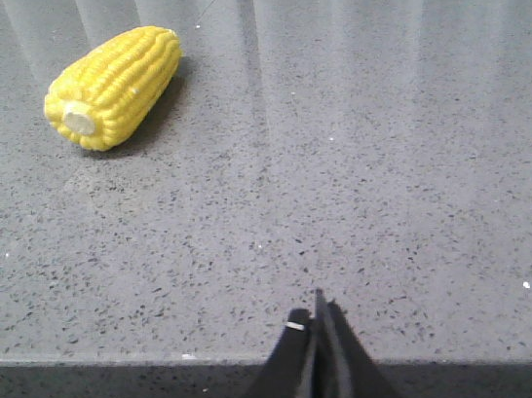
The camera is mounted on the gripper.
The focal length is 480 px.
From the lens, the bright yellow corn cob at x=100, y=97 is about 26.9 centimetres away.
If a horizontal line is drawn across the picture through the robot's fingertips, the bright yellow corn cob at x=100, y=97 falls above it.
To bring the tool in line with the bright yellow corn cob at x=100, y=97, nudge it left.
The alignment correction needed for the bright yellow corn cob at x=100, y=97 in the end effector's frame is 12.0 centimetres left and 3.6 centimetres up.
